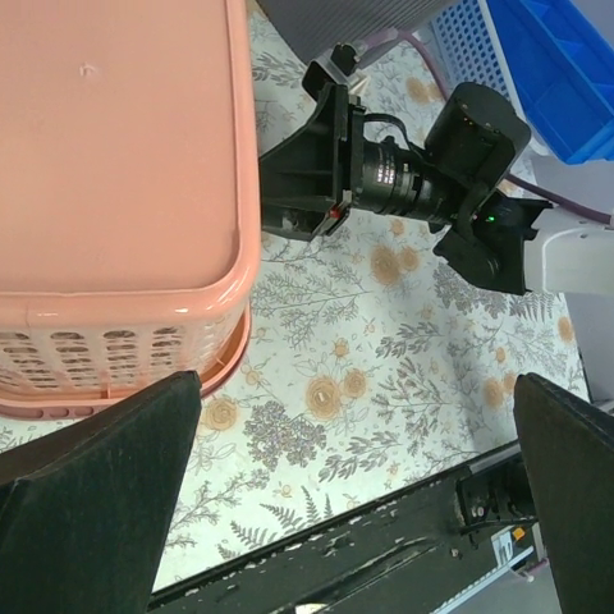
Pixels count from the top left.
- tool tip to the container near (x=67, y=216) along axis: 9.6 centimeters
- sideways alignment to the container near (x=67, y=216): 12.3 centimeters left
